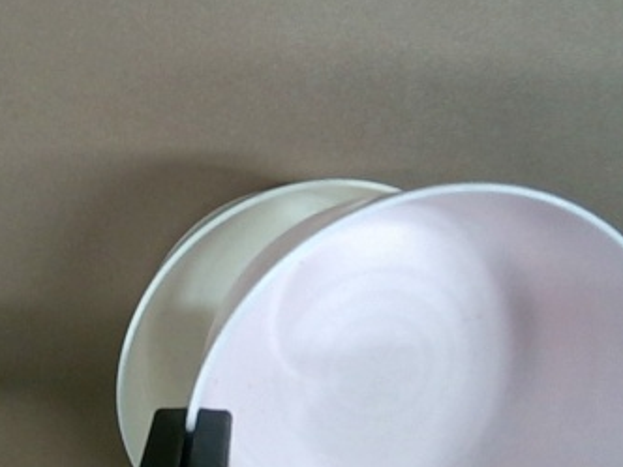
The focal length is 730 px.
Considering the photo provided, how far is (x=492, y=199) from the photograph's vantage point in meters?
0.18

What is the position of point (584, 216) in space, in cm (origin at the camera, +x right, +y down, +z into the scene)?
(6.2, -0.4, 17.4)

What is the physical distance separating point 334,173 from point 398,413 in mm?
79

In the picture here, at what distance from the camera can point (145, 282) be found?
9.09 inches

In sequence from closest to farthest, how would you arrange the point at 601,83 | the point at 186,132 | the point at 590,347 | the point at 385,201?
the point at 385,201 < the point at 590,347 < the point at 186,132 < the point at 601,83

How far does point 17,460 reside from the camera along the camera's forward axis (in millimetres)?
232

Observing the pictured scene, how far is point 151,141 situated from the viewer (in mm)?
221

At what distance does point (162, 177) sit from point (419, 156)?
0.285ft

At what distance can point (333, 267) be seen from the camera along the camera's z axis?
0.668ft

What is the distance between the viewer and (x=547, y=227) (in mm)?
184

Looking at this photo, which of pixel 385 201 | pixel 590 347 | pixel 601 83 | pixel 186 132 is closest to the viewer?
pixel 385 201

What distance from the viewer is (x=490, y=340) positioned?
0.21m

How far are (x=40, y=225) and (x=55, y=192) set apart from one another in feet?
0.04

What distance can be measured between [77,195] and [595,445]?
0.524ft

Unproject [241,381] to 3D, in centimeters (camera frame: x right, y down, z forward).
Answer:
(-2.0, 4.0, 19.9)

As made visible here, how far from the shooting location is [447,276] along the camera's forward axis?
0.21 meters

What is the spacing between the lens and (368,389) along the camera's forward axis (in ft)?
0.70

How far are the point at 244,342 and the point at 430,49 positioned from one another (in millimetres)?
115

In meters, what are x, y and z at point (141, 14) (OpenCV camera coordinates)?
(-0.051, -0.066, 0.211)

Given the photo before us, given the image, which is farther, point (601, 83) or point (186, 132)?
point (601, 83)

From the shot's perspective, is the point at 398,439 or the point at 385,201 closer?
the point at 385,201

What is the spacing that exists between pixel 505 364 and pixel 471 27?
110 mm

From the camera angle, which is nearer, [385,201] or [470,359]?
[385,201]
